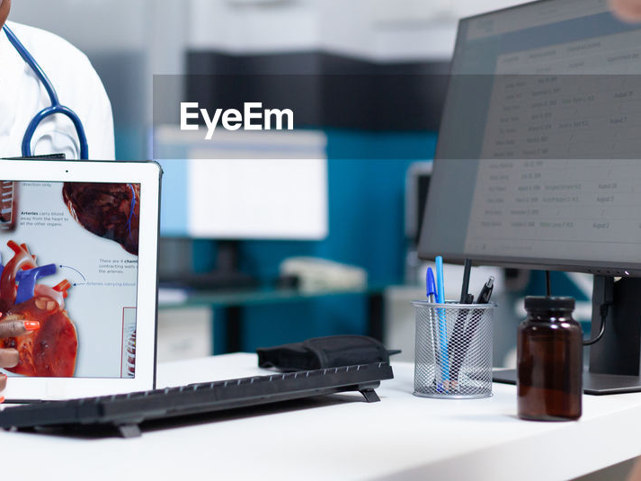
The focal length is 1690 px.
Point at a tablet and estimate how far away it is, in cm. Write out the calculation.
Position in the image: (69, 270)
Edge pixels: (44, 159), (94, 394)
Size in the image = √((94 − 44)² + (394 − 159)²) = 240 px
Actual size ≈ 24.7 cm
Depth = focal length × actual size ÷ size in the image = 1690 × 24.7 ÷ 240 = 173.9 cm
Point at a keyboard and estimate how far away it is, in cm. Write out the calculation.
Position in the image: (191, 400)
Edge pixels: (1, 424), (391, 376)
Size in the image = √((391 − 1)² + (424 − 376)²) = 393 px
Actual size ≈ 35.2 cm
Depth = focal length × actual size ÷ size in the image = 1690 × 35.2 ÷ 393 = 151.4 cm
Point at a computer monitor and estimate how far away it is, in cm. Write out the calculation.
Position in the image: (559, 155)
Edge pixels: (542, 0), (587, 390)
Size in the image = √((587 − 542)² + (390 − 0)²) = 393 px
Actual size ≈ 43.0 cm
Depth = focal length × actual size ÷ size in the image = 1690 × 43.0 ÷ 393 = 184.9 cm
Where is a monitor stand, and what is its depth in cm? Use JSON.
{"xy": [614, 341], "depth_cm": 185.0}
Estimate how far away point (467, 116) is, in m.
1.971
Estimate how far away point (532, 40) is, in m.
1.904
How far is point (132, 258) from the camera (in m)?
1.737
